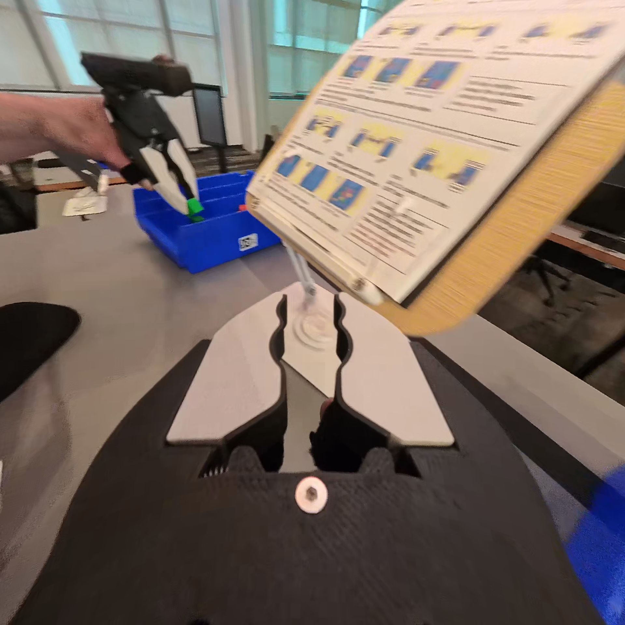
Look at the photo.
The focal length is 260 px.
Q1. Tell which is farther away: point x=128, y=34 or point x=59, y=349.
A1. point x=128, y=34

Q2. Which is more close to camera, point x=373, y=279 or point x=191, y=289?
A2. point x=373, y=279

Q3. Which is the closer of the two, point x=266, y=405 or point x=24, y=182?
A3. point x=266, y=405

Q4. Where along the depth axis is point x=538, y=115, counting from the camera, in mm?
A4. 202mm

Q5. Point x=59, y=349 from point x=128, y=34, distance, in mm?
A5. 5314mm

